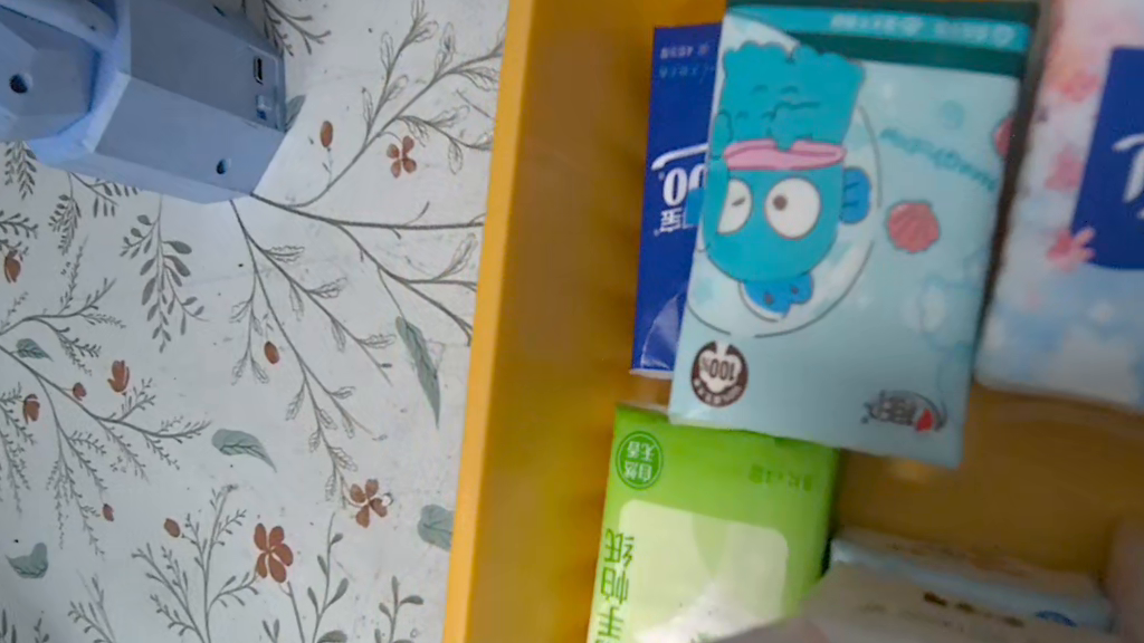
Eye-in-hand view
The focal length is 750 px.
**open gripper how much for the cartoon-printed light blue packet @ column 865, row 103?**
The breadth of the cartoon-printed light blue packet @ column 865, row 103 is about 48 millimeters.

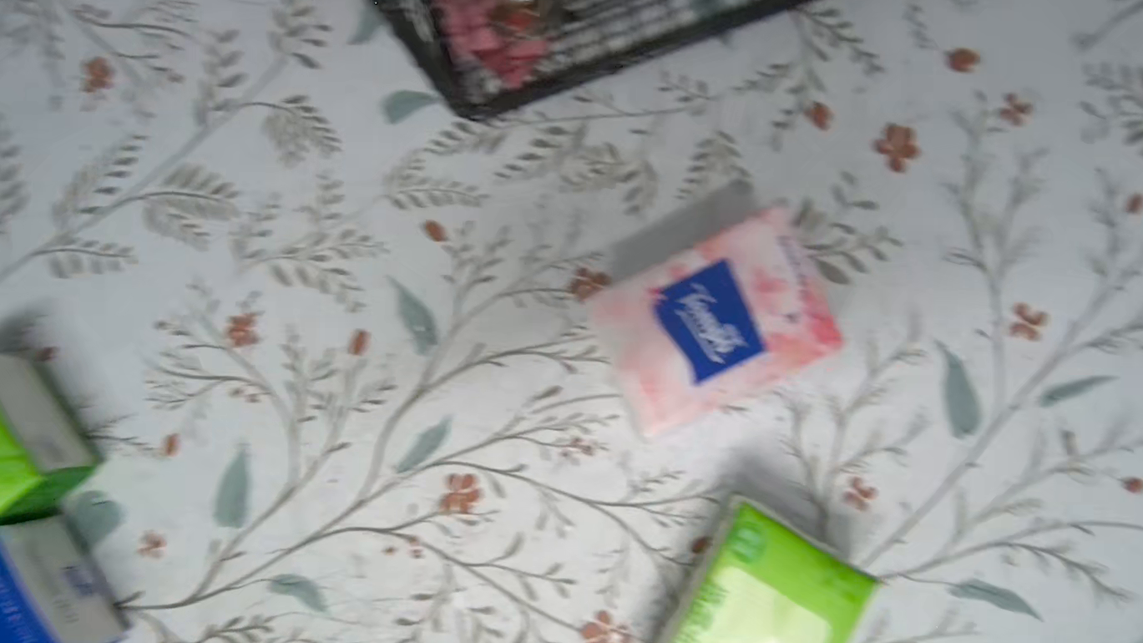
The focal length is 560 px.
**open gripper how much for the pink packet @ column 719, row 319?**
The breadth of the pink packet @ column 719, row 319 is about 53 millimeters.

